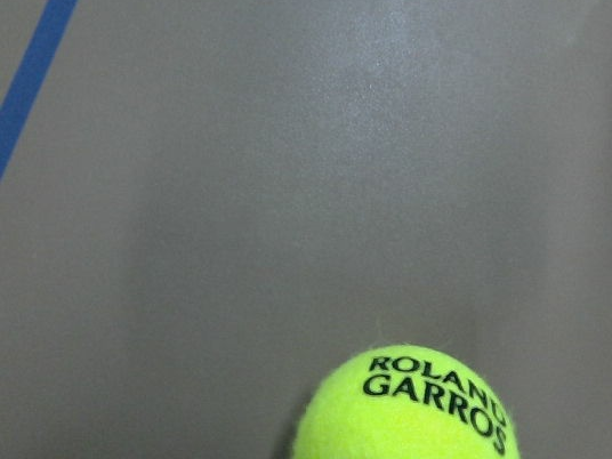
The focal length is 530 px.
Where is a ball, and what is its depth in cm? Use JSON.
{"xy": [400, 401], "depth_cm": 14.6}
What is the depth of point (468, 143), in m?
0.22
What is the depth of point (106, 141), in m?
0.20
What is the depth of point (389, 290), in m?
0.21
